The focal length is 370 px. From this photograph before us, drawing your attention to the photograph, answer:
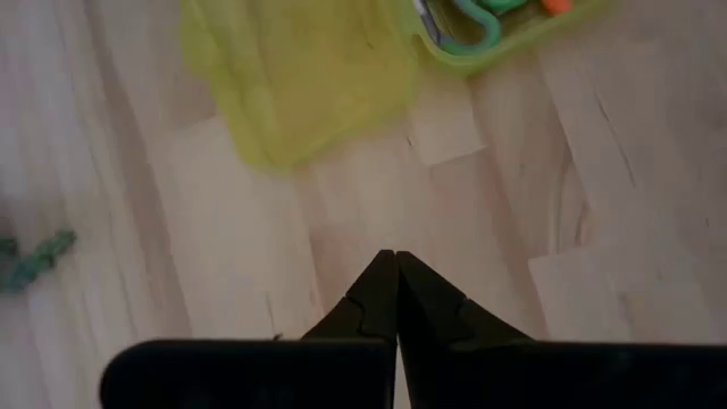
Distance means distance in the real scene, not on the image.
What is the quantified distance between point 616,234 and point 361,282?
217 mm

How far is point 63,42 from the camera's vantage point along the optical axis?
1.015 feet

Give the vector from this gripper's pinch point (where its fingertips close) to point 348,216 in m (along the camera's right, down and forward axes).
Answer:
(-0.023, -0.013, 0.152)

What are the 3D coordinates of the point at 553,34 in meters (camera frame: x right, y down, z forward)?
(0.124, -0.115, 0.241)

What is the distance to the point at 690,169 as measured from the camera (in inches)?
8.86

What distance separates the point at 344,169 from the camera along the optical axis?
0.863ft

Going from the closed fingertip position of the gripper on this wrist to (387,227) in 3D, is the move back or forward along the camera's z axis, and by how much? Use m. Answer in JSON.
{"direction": "forward", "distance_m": 0.147}

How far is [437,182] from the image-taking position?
0.252m

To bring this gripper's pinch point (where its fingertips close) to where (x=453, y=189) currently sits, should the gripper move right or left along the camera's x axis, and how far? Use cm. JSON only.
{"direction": "right", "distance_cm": 4.9}

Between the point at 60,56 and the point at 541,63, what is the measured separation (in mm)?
383

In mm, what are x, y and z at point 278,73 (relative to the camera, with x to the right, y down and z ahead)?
(-65, -101, 274)

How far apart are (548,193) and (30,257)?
402 mm

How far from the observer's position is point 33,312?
0.305 m

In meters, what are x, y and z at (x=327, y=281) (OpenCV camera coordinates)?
(-0.027, 0.052, 0.263)

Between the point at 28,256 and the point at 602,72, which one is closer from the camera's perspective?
the point at 602,72

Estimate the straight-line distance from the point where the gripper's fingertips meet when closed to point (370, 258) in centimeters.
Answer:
14.9

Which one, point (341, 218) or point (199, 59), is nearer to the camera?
point (341, 218)

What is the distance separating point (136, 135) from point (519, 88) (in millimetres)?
292

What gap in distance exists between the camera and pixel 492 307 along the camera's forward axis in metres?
0.243

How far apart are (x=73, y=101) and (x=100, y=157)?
5.6cm

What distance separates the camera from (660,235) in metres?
0.227

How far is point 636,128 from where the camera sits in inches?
9.10

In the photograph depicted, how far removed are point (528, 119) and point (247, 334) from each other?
0.820 ft

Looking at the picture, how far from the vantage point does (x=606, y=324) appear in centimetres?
23.1

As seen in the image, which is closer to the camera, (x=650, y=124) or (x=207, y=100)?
(x=650, y=124)
